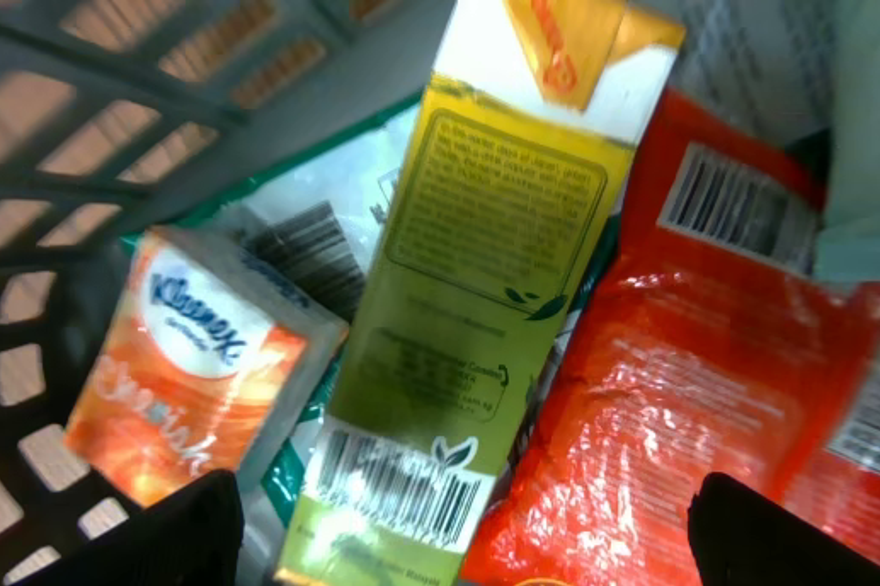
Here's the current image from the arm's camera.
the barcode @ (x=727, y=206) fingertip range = 87 mm
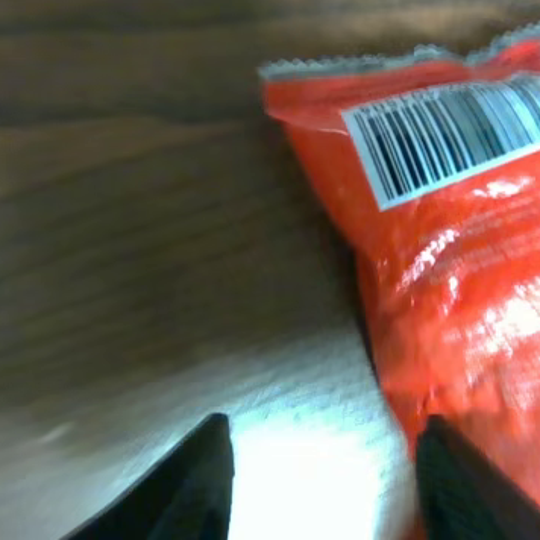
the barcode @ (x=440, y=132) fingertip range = 62 mm
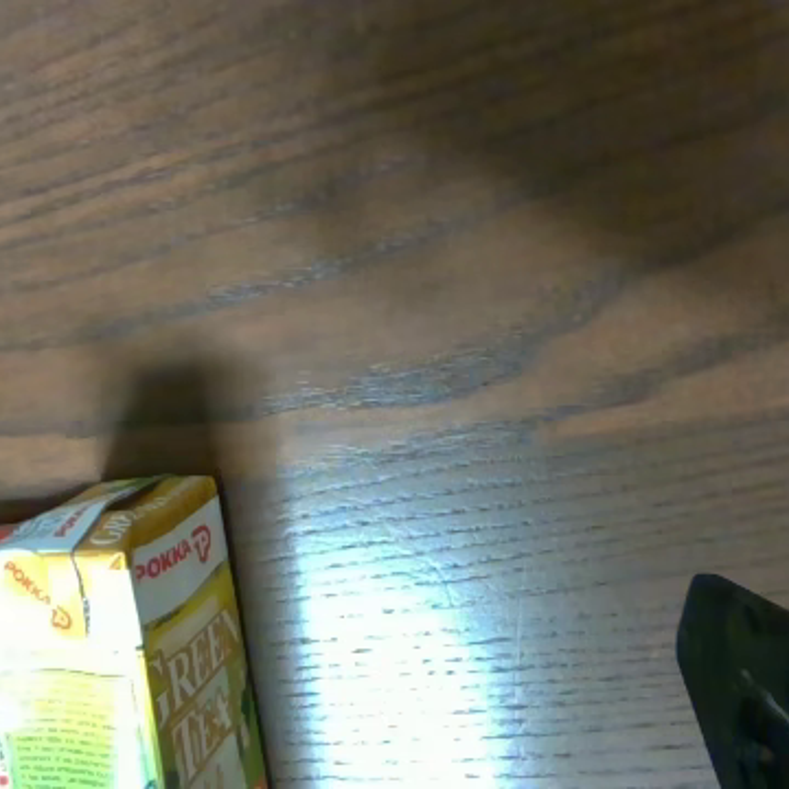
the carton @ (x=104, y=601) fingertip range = 62 mm
